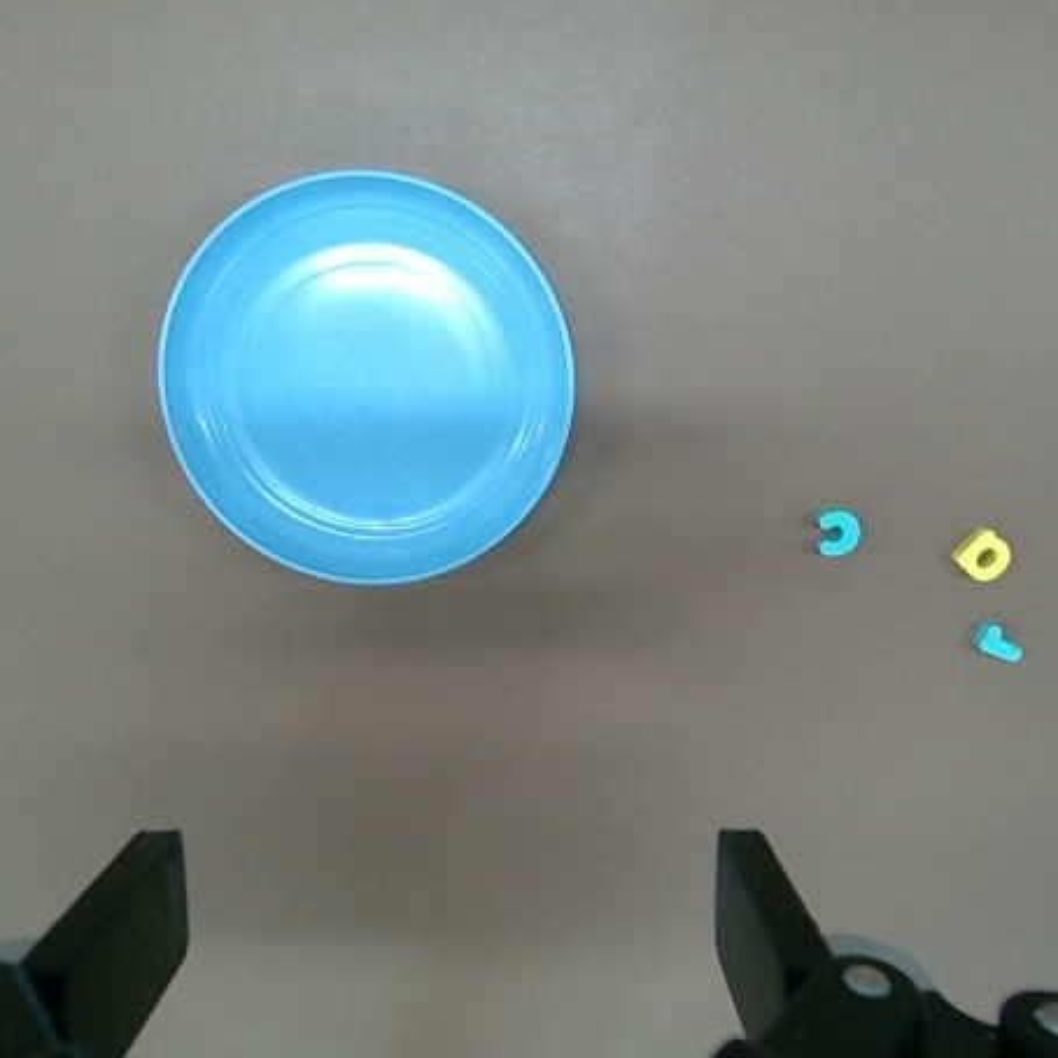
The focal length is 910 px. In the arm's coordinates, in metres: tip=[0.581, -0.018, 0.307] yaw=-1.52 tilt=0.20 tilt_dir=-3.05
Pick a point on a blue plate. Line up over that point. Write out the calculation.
Blue plate: pixel (371, 376)
Where the gripper would land: (483, 460)
Gap right in the image: about -0.055 m
Gap up in the image: about 0.044 m
Image right, in the arm's axes = (cos(yaw), sin(yaw)) = (cos(-1.52), sin(-1.52)) = (0.051, -0.999)
Image up, in the arm's axes = (-sin(yaw), cos(yaw)) = (0.999, 0.051)
Move = gap right * image right + gap up * image up = -0.055 * (0.051, -0.999) + 0.044 * (0.999, 0.051) = (0.041, 0.057) m
Target = tip + move = (0.581, -0.018) + (0.041, 0.057) = (0.622, 0.039) m
Distance to move = sqrt(0.041^2 + 0.057^2) = 0.070 m
Lined up before moving (within 0.02 m)? 0.070 >= 0.02, so no
